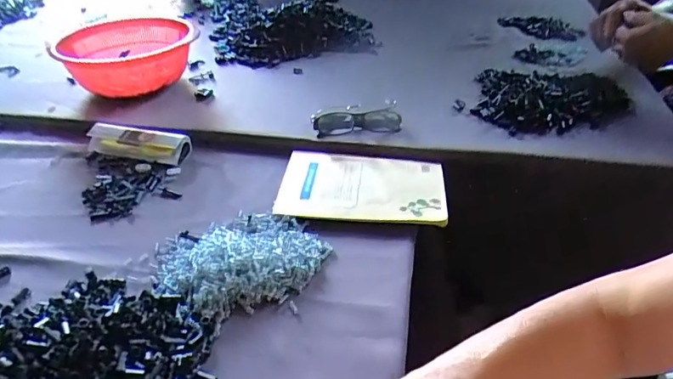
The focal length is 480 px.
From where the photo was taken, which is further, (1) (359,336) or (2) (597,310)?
(1) (359,336)

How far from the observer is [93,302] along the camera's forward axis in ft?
1.571

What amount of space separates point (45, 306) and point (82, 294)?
0.033 m

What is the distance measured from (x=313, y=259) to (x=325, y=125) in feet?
0.835

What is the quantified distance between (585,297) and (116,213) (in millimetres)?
538

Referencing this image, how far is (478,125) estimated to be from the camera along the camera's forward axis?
0.753 meters

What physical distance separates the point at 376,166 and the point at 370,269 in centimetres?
18.1

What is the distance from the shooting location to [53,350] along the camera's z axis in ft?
1.372

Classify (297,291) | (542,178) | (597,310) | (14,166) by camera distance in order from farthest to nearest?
(14,166)
(542,178)
(297,291)
(597,310)

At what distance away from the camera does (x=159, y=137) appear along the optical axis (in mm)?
712

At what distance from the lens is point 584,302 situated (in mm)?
356

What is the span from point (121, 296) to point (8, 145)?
0.454m

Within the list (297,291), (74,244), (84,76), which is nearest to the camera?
(297,291)

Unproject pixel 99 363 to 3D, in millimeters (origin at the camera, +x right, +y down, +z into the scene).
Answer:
(-207, 152, 420)

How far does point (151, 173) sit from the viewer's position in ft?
2.230

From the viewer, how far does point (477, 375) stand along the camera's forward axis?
33.6cm

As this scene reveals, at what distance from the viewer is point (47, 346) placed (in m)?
0.419

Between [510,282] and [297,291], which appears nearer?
[297,291]

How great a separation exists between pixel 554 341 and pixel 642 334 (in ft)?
0.185

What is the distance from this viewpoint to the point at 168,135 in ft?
2.332

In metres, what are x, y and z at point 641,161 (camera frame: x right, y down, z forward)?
(0.398, -0.036, 0.629)

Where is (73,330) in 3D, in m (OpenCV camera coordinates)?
(-0.239, 0.128, 0.437)

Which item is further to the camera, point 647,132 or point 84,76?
point 84,76
